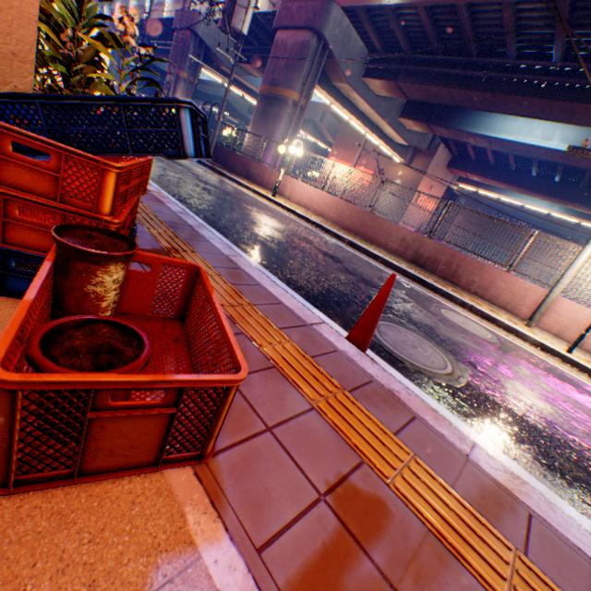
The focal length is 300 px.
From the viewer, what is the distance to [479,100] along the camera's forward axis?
574 inches

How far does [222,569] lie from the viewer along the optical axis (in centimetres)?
83

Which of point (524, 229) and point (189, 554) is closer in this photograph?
point (189, 554)

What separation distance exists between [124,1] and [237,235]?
157 feet

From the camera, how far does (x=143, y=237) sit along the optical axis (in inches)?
110

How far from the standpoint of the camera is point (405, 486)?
4.43ft

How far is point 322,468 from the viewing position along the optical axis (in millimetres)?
1263

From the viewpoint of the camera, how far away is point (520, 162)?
2495 centimetres

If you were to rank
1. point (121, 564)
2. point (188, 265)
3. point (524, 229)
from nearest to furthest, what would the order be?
point (121, 564) → point (188, 265) → point (524, 229)

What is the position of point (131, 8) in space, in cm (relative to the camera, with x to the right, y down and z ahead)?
(-106, -185, 190)

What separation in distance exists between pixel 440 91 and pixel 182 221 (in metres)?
17.6

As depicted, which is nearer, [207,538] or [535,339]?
[207,538]

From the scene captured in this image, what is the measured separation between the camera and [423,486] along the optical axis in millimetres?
1394

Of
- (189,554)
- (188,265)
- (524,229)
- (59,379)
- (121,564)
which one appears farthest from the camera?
(524,229)

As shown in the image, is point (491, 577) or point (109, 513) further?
point (491, 577)

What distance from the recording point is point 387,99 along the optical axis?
2025 centimetres

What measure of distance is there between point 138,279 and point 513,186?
33583 mm

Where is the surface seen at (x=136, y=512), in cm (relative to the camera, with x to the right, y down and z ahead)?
(-47, 64, 87)

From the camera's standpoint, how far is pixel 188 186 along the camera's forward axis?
26.0 feet

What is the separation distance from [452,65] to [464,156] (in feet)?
55.7

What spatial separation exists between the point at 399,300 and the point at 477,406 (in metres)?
2.91

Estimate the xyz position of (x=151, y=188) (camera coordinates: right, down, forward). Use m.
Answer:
(-2.35, -1.74, 4.83)

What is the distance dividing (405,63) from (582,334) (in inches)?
661
